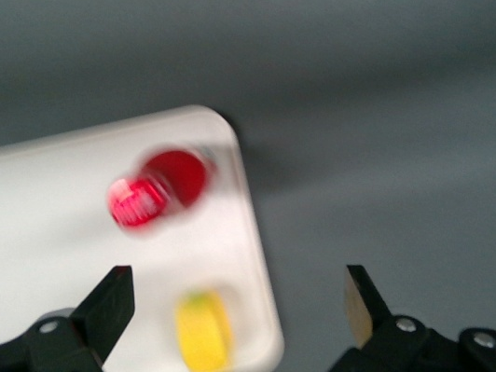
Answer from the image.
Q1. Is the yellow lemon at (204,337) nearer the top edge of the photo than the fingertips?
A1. no

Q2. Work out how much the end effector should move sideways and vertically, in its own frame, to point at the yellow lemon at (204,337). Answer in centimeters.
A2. left by 3.7, down by 13.0

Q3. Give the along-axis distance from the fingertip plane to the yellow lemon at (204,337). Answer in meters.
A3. 0.141

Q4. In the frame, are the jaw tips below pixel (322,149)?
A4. yes

